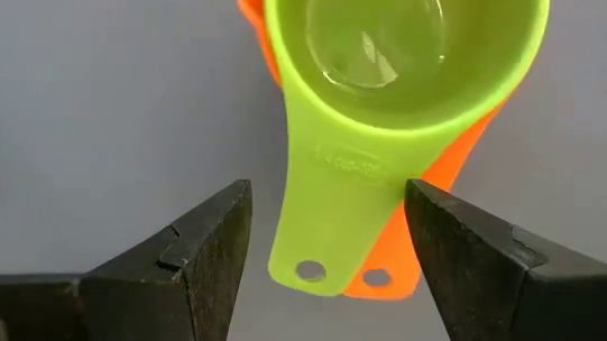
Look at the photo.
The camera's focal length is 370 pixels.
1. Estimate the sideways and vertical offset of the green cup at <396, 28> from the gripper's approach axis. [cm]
right 2.5cm / up 4.6cm
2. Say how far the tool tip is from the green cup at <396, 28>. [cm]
~7.2cm
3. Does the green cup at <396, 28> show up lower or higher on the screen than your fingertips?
higher
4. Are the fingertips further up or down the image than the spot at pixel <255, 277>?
up
